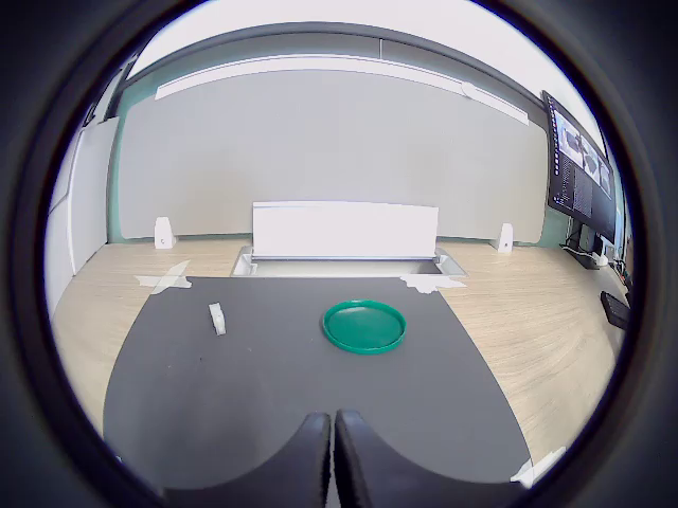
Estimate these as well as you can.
> How do point (331, 264) and the tiny white terminal at (217, 318) compare, which is closer to the camera?
tiny white terminal at (217, 318)
> Judging from the image, how far is the tiny white terminal at (217, 318) from the flat round green lid at (364, 326)? Report lengths in centimetres.
15.2
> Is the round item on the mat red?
No, the round item on the mat is green.
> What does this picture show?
A wide-angle view from a gripper shows a desk with a dark mat holding a round green dish-like item and a little white piece, with a monitor off to the right.
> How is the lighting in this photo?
Bright and even, with dark edges
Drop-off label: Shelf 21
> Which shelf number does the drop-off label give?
The label gives shelf 21.
> Depth reading at the flat round green lid at (364, 326)? Report lengths in centimetres.
30.7
> Tell me the distance from the camera to point (543, 383). Report lengths in centimetres.
20.3
